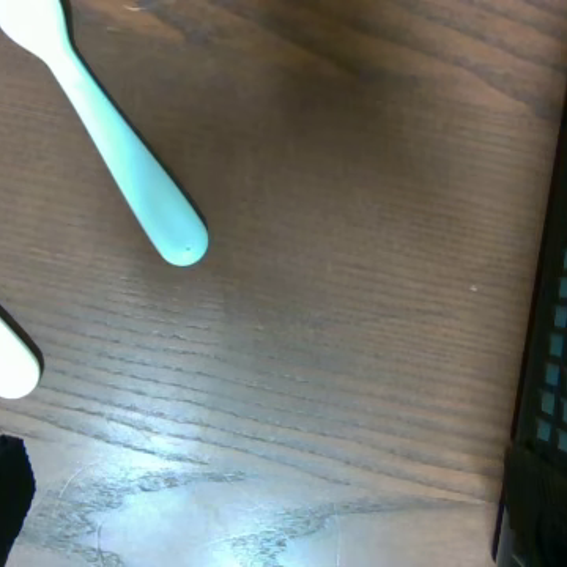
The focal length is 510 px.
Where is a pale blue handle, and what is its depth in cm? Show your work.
Location: (169, 219)
Opposite edges: (61, 59), (196, 260)
Apparent size = √((196 − 61)² + (260 − 59)²) = 242 px
True size ≈ 10.1 cm
Distance from the camera = focal length × true size / apparent size = 510 × 10.1 / 242 = 21.3 cm
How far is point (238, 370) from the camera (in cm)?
22.7
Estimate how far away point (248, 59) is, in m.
0.223
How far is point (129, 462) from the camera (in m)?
0.224
